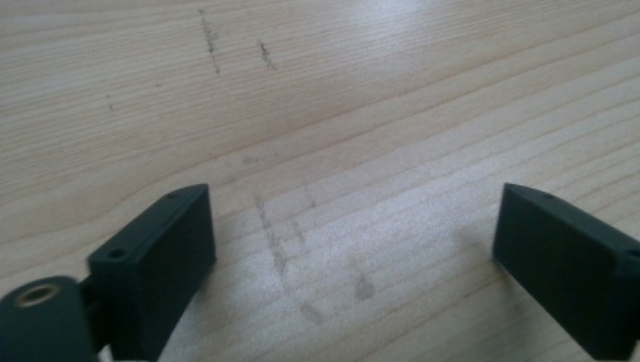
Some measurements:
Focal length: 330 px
What's the depth of the spot at pixel <474, 169> in this frame in meters? Leave out the unit.
Answer: 0.124
Less than 0.04 metres between the lens and the spot at pixel <500, 294>?
Answer: no
what depth is the spot at pixel <224, 195> at
Give it in meters. Leave out the unit.
Answer: 0.119
I want to know how far the spot at pixel <196, 322> is from the camera. Give it in meters. Leave out the unit.
Answer: 0.101
Compare the depth of the spot at pixel <130, 172> and the spot at pixel <215, 322>. Which is farther?
Answer: spot at pixel <130, 172>
